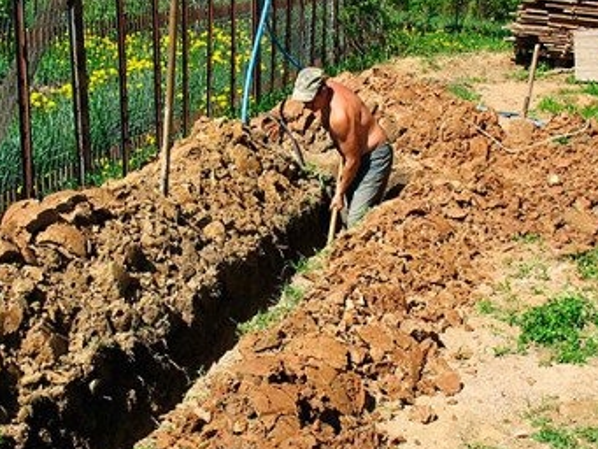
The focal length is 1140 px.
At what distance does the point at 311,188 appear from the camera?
997cm

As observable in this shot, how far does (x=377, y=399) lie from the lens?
6.41m

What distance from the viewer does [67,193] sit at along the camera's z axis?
7.09m

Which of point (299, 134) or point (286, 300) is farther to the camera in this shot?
point (299, 134)

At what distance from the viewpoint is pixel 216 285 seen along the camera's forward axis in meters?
7.28

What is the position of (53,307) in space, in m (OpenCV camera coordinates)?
(-1.28, 0.43, 5.88)

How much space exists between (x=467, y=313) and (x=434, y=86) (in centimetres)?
767

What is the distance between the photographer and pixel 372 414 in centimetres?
619

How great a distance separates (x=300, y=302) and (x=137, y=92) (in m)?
3.32

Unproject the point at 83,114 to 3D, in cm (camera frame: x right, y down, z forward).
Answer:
(-163, -83, 858)

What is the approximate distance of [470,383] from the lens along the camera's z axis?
6712 mm

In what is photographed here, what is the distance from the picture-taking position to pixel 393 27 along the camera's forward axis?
2288 centimetres

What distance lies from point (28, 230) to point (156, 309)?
85 centimetres

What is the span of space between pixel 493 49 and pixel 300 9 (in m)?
8.10

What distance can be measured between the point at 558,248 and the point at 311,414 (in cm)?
393

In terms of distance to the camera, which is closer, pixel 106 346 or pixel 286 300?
pixel 106 346

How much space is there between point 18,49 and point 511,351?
381 centimetres

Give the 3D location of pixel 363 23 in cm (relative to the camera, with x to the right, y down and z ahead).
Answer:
(118, -364, 2072)

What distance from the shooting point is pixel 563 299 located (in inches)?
308

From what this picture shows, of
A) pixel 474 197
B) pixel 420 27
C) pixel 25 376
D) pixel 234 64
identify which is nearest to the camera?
pixel 25 376

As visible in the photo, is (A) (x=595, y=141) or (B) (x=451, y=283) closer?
(B) (x=451, y=283)

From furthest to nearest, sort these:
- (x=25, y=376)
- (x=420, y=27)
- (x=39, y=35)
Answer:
(x=420, y=27)
(x=39, y=35)
(x=25, y=376)

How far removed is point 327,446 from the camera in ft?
18.3
